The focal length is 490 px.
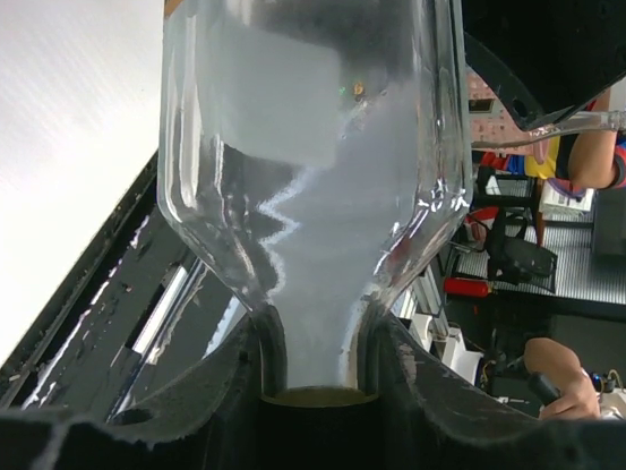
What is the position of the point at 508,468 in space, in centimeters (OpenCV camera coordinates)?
(1.5, 1.8, 3.6)

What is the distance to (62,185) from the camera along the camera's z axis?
0.286 meters

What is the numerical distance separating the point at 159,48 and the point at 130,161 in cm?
8.2

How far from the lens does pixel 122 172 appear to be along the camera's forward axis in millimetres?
321

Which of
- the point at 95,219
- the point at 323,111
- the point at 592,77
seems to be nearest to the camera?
the point at 323,111

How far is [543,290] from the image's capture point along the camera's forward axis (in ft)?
13.679

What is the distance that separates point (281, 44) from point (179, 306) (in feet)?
0.976

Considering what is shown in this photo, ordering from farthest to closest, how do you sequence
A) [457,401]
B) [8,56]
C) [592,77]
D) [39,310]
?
[39,310] > [8,56] > [592,77] > [457,401]

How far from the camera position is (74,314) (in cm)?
29.7

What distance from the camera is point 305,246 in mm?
102

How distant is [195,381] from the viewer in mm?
88

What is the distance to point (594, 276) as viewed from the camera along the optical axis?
13.288ft

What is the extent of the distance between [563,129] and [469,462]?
0.861 meters

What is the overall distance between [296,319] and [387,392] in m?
0.031

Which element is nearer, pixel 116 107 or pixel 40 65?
pixel 40 65

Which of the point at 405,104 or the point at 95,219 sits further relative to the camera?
the point at 95,219

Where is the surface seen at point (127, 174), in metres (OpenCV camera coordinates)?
(-0.121, -0.039, 0.325)

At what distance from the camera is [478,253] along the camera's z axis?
173.50 inches

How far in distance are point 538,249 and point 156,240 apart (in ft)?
14.136

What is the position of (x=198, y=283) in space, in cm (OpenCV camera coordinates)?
(-8.9, 3.8, 38.4)

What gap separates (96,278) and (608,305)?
14.710ft

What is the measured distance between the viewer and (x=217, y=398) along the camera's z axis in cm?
7.9

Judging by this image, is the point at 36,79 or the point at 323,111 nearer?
the point at 323,111
